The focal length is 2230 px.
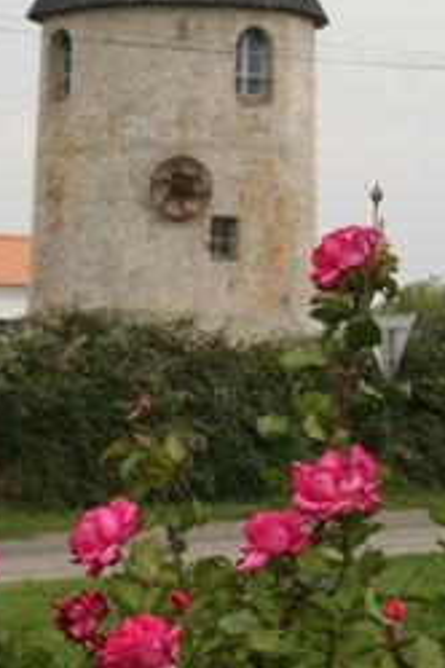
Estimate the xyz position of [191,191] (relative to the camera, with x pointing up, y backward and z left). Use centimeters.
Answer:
(246, -3870, 54)

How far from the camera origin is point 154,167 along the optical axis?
1523 inches

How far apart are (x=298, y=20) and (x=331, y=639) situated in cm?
3723

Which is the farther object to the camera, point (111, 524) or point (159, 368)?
point (159, 368)

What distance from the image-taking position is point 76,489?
100ft

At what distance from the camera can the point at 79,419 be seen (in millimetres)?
30354

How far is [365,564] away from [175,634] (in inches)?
14.7

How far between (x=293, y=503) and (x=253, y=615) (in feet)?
0.70

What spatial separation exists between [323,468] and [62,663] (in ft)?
2.14

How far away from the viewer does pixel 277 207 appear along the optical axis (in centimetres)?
3945

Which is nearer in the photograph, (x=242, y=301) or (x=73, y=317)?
(x=73, y=317)

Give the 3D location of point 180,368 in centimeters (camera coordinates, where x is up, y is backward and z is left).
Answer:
(-49, -3166, 59)

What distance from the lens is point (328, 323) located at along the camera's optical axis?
374 centimetres

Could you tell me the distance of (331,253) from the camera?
368 centimetres

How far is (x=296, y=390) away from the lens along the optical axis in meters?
3.83

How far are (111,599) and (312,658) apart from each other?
0.34 m

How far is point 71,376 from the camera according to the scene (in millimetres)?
30497

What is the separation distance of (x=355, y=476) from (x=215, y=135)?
35786mm

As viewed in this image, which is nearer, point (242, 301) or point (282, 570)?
point (282, 570)

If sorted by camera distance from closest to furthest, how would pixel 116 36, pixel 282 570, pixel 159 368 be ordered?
1. pixel 282 570
2. pixel 159 368
3. pixel 116 36

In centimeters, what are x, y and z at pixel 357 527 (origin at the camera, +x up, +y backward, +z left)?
(-30, -344, -21)

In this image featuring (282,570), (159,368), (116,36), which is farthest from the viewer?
(116,36)

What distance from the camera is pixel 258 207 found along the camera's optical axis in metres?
39.2
